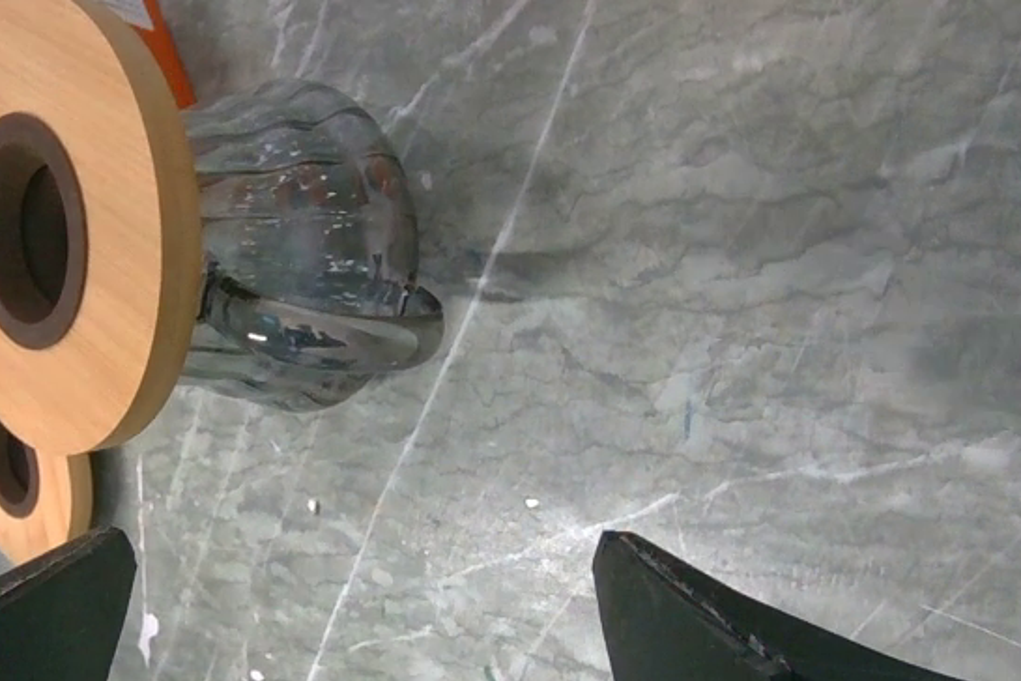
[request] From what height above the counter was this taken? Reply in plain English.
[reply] The camera is at 8.6 in.
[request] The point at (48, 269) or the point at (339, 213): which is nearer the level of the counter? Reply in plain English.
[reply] The point at (339, 213) is lower.
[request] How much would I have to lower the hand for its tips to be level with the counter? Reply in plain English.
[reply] The drop is 4.4 in.
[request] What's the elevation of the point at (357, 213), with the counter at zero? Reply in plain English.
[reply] Its height is 1.3 in.
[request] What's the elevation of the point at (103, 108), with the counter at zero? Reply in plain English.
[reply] It's 4.2 in up.
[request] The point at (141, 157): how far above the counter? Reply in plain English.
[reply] Its height is 4.2 in.
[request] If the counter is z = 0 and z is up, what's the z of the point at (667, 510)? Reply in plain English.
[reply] It's 0.0 in up.
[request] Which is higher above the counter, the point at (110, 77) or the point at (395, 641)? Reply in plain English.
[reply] The point at (110, 77) is higher.
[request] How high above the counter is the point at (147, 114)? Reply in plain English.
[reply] It's 4.2 in up.
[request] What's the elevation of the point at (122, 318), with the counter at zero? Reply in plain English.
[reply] It's 4.2 in up.
